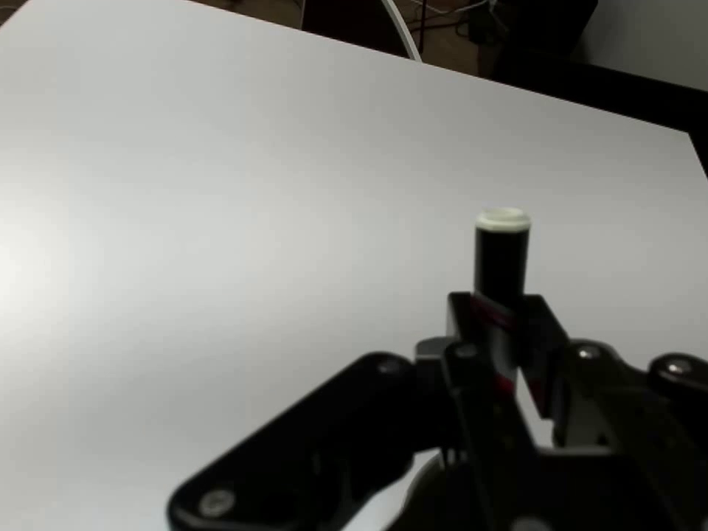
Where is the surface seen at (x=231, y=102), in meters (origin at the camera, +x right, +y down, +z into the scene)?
(-0.120, -0.163, 0.554)

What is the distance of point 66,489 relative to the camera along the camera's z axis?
0.321 meters

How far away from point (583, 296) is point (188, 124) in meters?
0.400

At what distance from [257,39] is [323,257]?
316mm

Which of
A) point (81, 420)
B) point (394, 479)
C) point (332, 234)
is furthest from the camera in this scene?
point (332, 234)

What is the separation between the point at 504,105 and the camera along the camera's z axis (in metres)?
0.649

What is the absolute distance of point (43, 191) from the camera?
444mm

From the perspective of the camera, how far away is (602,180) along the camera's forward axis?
0.594m

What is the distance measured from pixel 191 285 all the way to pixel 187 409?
0.098m

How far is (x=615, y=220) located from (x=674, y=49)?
1222 mm

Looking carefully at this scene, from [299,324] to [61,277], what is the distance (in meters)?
0.168

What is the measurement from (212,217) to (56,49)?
0.255 meters

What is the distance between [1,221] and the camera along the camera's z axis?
421 mm

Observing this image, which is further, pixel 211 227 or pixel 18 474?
pixel 211 227

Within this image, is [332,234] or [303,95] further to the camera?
[303,95]

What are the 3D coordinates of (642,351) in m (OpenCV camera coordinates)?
(0.253, 0.076, 0.454)

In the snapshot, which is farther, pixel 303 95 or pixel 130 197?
pixel 303 95

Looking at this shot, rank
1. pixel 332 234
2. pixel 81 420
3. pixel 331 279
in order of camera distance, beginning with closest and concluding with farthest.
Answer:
pixel 81 420, pixel 331 279, pixel 332 234

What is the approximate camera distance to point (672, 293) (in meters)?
0.506

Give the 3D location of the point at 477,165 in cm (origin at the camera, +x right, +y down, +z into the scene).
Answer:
(13.2, -10.7, 56.8)

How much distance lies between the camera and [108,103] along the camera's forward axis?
518mm

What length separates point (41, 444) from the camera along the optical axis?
333 millimetres

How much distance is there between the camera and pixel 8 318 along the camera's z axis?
0.377 m
